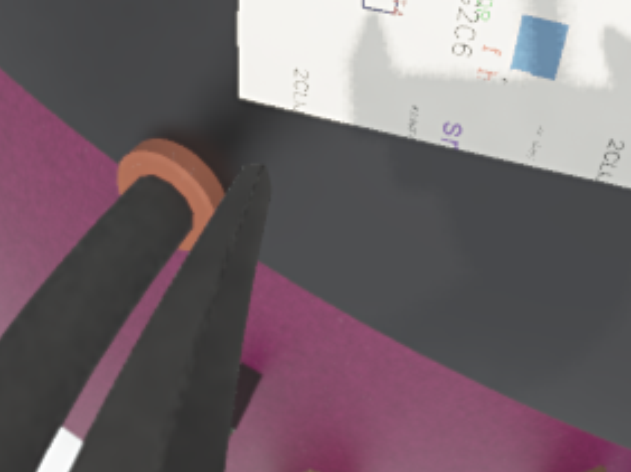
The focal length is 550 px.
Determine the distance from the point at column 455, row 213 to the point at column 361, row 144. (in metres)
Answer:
0.072 m
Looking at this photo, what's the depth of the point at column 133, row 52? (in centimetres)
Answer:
34.4 cm
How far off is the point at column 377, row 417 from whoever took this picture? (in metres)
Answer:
1.924 m
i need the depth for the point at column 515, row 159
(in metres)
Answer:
0.291 m
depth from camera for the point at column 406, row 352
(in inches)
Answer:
63.0 in
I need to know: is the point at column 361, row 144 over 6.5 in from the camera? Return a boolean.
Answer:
true
